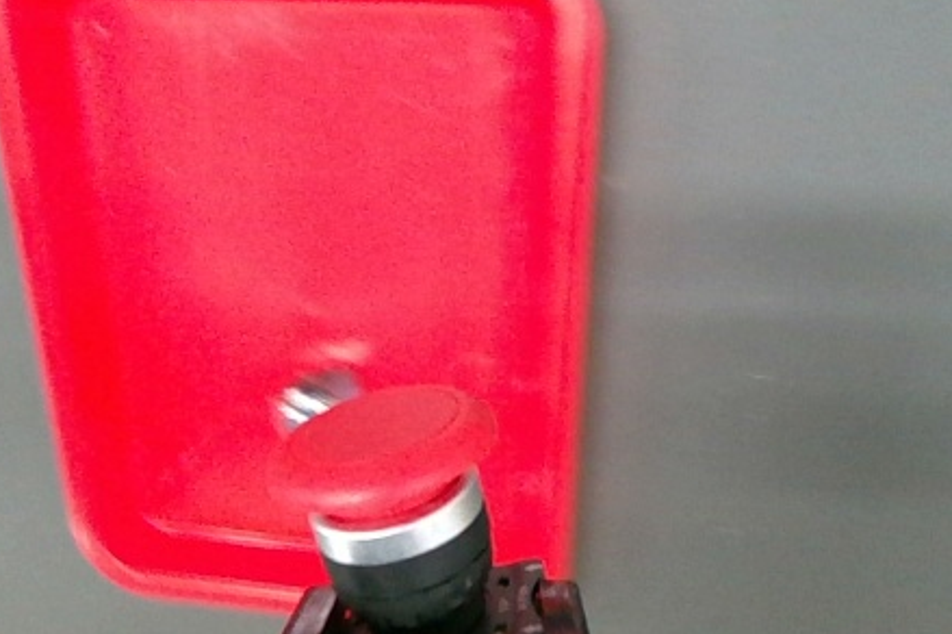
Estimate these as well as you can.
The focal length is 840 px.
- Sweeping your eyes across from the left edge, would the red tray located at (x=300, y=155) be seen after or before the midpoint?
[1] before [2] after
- 1
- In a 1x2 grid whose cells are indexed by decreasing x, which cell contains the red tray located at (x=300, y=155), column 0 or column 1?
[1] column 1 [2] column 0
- 1
